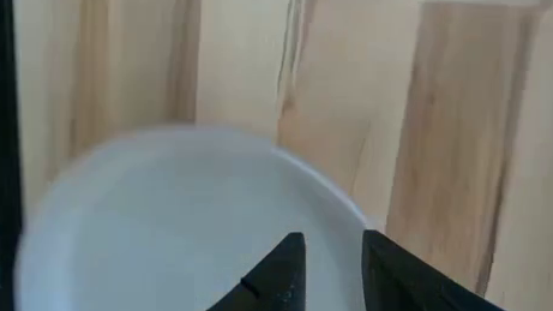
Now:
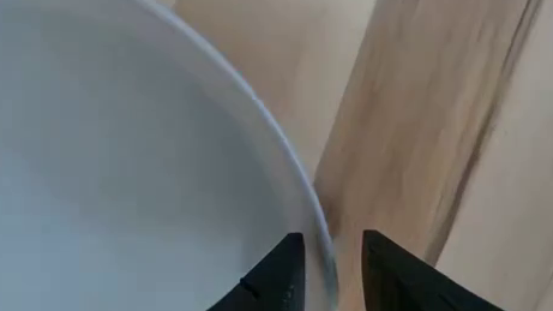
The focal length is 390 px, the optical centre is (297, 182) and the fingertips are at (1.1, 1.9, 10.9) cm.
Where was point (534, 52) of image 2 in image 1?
[527, 121]
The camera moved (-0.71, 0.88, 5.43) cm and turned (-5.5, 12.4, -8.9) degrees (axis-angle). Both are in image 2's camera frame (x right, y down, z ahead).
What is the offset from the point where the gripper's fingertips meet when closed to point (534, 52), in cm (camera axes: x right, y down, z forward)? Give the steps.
Same point in image 1: (527, 121)
Lens distortion: small
With the camera's turn undone = (527, 121) rotated by (5.5, -12.4, 8.9) degrees = (436, 117)
Disparity in x = 436 - 534 = -98 px
Pixels from centre = 436 - 297 = 139 px
Depth = (focal length × move right - pixels from centre × move ahead) / disparity = (390 × (-0.71) - 139 × 5.43) / (-98) = (-276.9 - 754.77) / (-98) = -1031.67 / (-98) = 10.5 cm
Right of the camera = (x - centre x) × depth / focal length = (534 - 297) × 10.5 / 390 = 6.4 cm
Down from the camera = (y - centre y) × depth / focal length = (52 - 182) × 10.5 / 390 = -3.5 cm
Offset = (right, down, depth) - fingertips = (6.4, -3.5, 10.5) - (1.1, 1.9, 10.9) = (5.3, -5.4, -0.4) cm
Between the fingers? no
